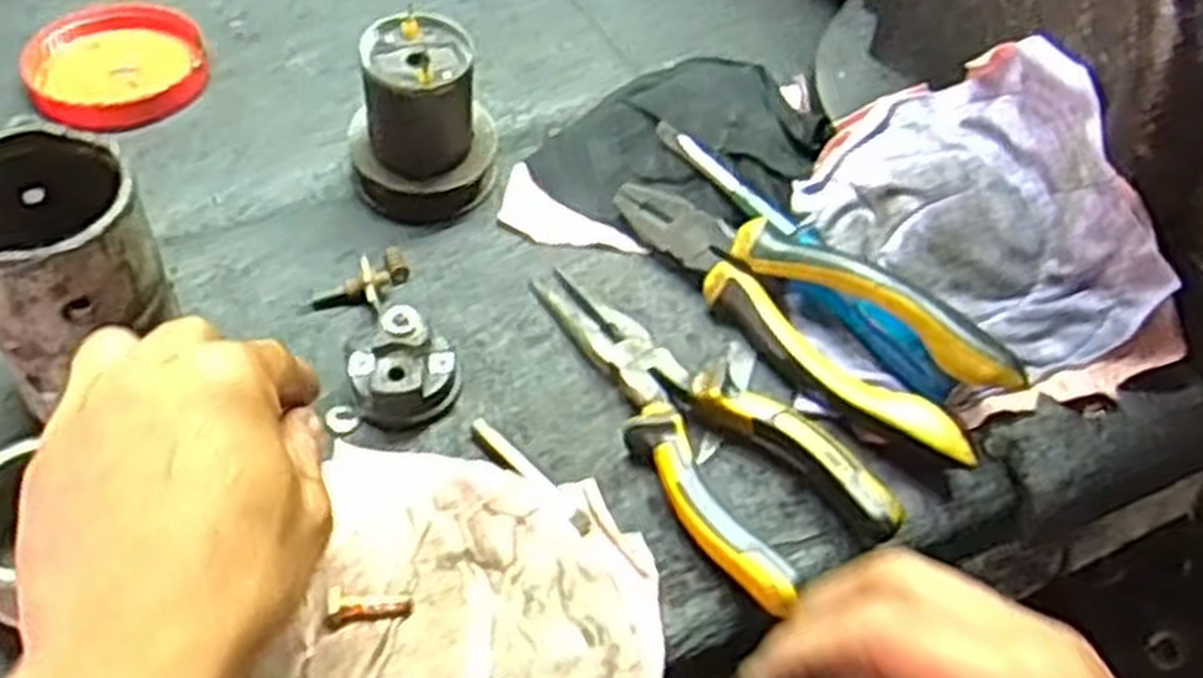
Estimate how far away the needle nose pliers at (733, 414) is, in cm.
45.0
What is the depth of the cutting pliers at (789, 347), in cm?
47.8
